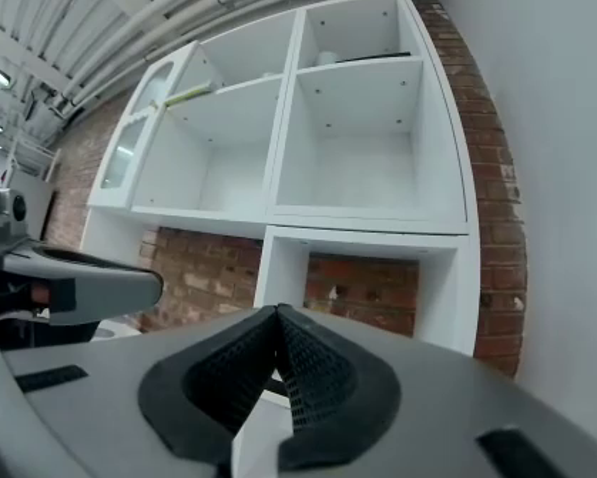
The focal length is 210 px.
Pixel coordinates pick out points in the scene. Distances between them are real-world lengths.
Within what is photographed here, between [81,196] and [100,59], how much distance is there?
1.248 meters

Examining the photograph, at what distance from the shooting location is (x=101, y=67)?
1.103 meters

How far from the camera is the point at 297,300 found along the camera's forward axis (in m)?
0.506

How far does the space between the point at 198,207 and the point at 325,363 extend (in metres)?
0.722

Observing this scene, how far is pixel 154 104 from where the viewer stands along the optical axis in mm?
485

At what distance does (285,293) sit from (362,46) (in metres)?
0.743

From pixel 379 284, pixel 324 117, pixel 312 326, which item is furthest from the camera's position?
pixel 379 284

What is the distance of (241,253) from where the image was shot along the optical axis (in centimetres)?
73.6

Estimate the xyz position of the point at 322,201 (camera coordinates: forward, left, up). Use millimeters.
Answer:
(584, -67, 100)

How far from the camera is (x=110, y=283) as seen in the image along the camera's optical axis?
0.346ft

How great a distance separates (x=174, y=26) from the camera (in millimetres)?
827

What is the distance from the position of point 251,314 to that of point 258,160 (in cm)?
63.7

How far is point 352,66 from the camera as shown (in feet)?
1.096

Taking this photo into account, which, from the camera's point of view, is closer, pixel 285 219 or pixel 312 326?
pixel 312 326

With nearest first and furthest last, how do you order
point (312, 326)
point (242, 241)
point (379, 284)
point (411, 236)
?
point (312, 326) → point (411, 236) → point (379, 284) → point (242, 241)

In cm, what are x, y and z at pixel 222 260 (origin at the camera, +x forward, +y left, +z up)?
(75.2, 26.8, -8.2)

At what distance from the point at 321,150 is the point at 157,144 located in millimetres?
480

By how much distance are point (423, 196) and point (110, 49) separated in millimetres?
2317

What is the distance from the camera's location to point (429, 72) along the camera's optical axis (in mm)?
300

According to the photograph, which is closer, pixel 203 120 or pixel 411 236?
pixel 411 236

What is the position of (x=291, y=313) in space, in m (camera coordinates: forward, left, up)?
(0.110, 0.003, -0.038)

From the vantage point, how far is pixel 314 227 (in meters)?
0.335

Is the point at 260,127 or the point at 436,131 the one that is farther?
the point at 260,127
